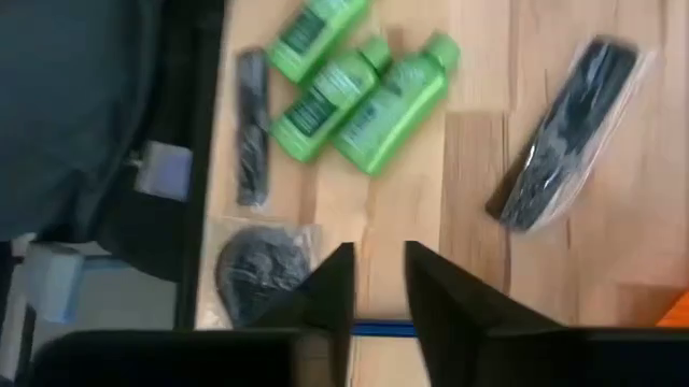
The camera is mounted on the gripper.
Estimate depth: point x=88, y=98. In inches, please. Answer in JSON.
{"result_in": 18.3}
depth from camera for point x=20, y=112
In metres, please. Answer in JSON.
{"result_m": 0.414}
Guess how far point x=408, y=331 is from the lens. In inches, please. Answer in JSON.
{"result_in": 8.9}
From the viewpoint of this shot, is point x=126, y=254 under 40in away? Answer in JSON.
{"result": true}
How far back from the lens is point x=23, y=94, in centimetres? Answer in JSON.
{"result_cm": 41.5}
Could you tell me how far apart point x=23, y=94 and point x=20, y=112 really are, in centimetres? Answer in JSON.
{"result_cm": 2.2}
